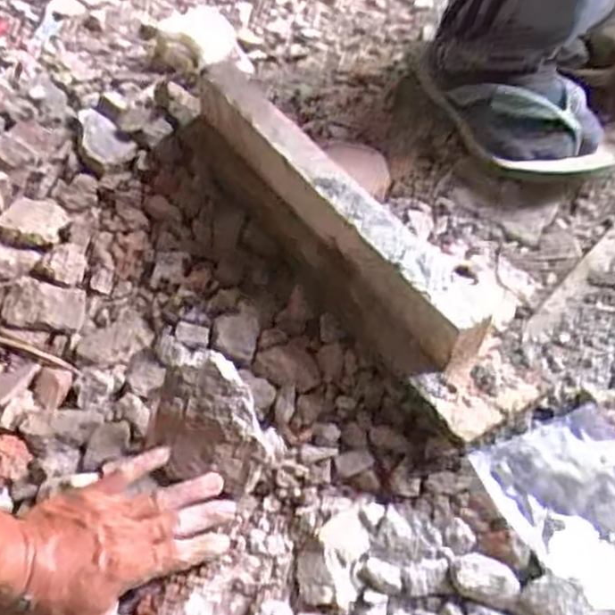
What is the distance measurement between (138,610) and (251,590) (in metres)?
0.081

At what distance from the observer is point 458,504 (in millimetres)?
523

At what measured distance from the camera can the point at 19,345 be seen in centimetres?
62.2

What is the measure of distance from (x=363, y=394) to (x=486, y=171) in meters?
0.269

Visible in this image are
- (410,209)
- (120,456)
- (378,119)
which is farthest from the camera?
(378,119)

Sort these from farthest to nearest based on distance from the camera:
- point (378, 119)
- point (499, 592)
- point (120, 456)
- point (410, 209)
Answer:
point (378, 119)
point (410, 209)
point (120, 456)
point (499, 592)

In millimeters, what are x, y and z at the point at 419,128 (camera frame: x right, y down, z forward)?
(122, -195, 770)

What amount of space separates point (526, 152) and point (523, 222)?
76 mm

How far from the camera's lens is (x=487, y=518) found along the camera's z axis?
0.519 metres

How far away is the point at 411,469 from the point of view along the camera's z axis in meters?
0.539

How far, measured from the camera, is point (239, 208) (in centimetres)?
67.7

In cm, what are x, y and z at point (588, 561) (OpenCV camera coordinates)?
(19.0, 17.2, 47.7)

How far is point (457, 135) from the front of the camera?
74.1cm

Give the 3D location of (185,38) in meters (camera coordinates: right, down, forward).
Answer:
(-0.146, -0.321, 0.842)

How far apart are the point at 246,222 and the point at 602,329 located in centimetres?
33.2

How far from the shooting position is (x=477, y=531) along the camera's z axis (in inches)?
20.21

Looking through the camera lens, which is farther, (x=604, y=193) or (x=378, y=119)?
(x=378, y=119)

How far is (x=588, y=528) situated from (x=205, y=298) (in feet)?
1.190

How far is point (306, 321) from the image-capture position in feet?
2.017

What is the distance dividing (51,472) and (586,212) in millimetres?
524

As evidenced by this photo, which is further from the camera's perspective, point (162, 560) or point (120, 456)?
point (120, 456)

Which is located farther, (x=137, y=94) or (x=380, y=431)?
(x=137, y=94)

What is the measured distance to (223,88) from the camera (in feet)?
2.301
